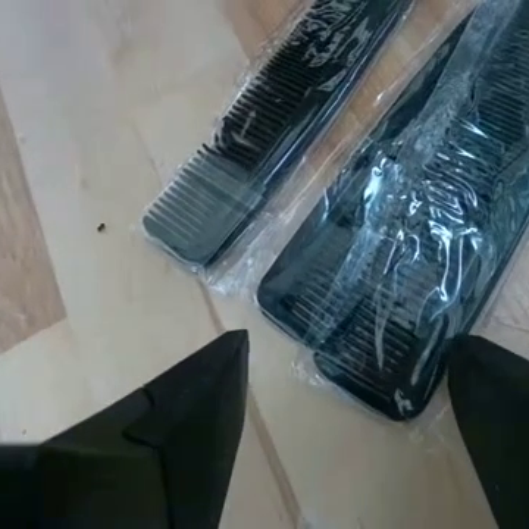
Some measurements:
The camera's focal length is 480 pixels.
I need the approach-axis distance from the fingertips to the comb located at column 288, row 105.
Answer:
5.8 cm
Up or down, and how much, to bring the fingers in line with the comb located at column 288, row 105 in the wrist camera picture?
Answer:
5.1 cm up
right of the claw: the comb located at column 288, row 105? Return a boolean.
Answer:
False
